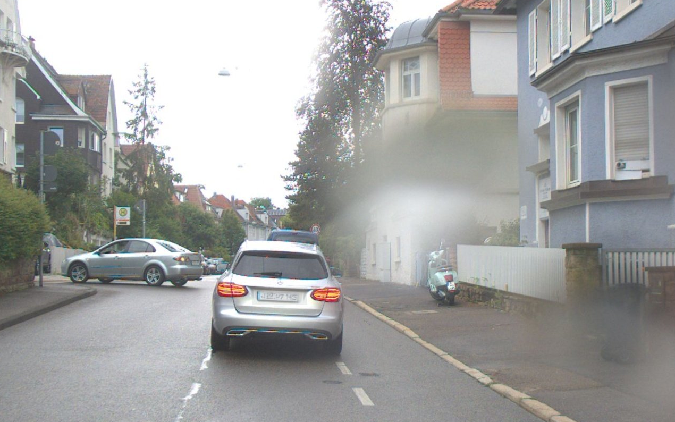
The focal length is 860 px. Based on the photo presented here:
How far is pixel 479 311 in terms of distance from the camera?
56.6 feet

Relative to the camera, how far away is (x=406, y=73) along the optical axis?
32.7m

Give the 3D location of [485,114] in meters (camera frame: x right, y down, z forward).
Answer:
(4.90, -3.05, 28.47)

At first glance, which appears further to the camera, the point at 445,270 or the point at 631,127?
the point at 445,270

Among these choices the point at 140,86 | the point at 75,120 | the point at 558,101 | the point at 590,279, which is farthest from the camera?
the point at 140,86

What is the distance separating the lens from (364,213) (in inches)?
1597

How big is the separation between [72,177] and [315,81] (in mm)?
13814

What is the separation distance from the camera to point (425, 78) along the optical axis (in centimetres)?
3189

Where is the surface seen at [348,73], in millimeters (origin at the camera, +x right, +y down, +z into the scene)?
(550, -6279, 41304)

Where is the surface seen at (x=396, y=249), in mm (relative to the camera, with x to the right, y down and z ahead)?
(2140, 1329, 30865)

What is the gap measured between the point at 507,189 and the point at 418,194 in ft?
10.1

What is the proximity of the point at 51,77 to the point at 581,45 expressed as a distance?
5529 cm

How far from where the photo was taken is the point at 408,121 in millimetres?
32091

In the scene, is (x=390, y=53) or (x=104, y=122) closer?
(x=390, y=53)

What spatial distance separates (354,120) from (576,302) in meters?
28.3

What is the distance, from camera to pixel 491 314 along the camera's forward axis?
16875 mm

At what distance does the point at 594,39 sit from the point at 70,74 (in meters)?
65.6

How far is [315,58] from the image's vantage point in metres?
40.4

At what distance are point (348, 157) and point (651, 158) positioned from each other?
1047 inches

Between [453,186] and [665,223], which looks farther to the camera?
[453,186]

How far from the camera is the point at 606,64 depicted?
1544 centimetres

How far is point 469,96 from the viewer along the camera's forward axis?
94.8ft

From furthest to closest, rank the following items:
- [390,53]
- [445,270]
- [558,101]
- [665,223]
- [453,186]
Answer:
1. [390,53]
2. [453,186]
3. [445,270]
4. [558,101]
5. [665,223]
